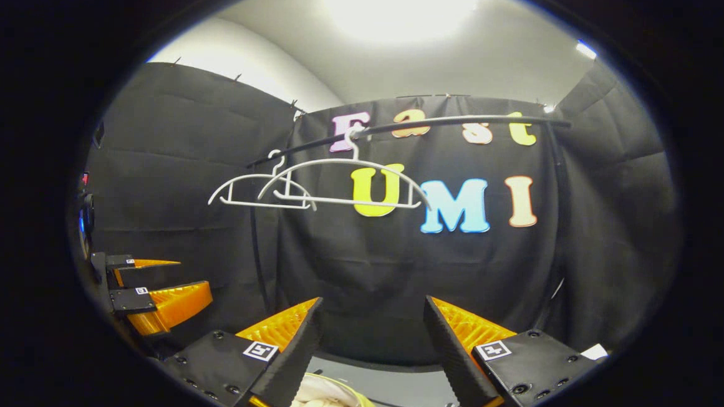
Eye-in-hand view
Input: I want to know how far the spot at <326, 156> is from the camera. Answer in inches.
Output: The spot at <326, 156> sits about 49 inches away.
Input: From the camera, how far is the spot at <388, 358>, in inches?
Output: 32 inches or so.
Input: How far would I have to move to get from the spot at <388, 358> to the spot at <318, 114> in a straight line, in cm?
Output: approx 191 centimeters
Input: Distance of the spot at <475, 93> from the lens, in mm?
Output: The camera is 2174 millimeters from the spot at <475, 93>.
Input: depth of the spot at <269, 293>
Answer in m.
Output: Around 1.00 meters.
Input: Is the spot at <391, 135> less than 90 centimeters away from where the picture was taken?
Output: nope
